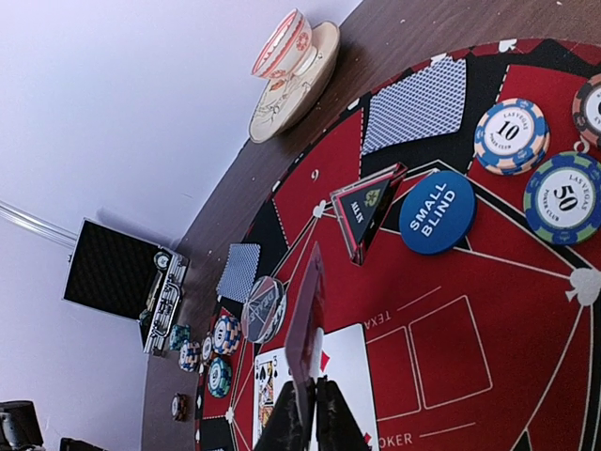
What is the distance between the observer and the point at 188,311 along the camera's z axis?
474 mm

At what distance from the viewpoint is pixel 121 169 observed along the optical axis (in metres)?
0.578

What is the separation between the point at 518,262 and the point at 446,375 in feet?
0.195

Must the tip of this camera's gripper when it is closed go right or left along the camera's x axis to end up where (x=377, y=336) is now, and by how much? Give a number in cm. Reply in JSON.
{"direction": "right", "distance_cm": 3.8}

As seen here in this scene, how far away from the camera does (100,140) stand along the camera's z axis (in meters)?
0.522

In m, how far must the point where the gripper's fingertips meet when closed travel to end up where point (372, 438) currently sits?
0.080

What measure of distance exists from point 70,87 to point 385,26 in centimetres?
53.1

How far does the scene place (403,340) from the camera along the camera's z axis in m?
0.150

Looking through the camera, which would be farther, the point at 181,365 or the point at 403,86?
the point at 181,365

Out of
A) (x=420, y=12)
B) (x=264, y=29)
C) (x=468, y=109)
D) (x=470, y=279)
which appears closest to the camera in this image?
(x=470, y=279)

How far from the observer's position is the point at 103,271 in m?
0.642

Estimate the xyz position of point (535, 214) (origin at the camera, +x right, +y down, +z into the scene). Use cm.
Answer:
(9.7, -0.3, 11.0)

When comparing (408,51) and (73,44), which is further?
(73,44)

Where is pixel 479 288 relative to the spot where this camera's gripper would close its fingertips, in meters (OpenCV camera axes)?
(0.077, -0.025, 0.035)

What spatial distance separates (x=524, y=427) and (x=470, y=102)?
0.568 ft

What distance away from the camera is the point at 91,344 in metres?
0.596

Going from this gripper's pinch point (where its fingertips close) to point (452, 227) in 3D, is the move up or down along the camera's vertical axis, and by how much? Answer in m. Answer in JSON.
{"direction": "up", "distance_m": 0.052}

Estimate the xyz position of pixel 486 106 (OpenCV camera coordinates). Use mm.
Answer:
(106, -67, 156)

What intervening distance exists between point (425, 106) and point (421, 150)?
3.6 cm

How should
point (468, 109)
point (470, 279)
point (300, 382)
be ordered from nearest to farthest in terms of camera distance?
point (300, 382) < point (470, 279) < point (468, 109)

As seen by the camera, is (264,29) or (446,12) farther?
(264,29)

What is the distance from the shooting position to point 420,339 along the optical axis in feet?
0.468

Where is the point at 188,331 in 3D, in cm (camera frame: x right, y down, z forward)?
(-17.5, 16.2, 43.6)

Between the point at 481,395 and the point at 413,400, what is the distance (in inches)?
1.39

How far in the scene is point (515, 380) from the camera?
9.7 cm

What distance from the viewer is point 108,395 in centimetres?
54.8

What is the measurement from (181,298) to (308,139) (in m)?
0.374
